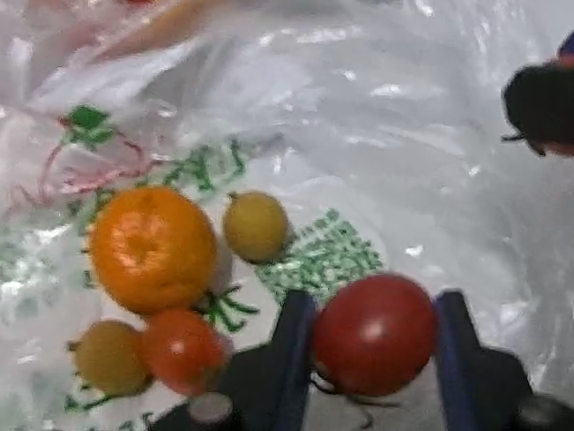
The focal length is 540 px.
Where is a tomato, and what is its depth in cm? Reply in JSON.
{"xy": [374, 334], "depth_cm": 10.3}
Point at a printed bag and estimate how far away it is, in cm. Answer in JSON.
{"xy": [321, 257], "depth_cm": 19.9}
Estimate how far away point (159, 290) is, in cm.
15.9
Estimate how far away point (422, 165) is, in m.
0.22
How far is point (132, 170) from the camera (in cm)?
21.5
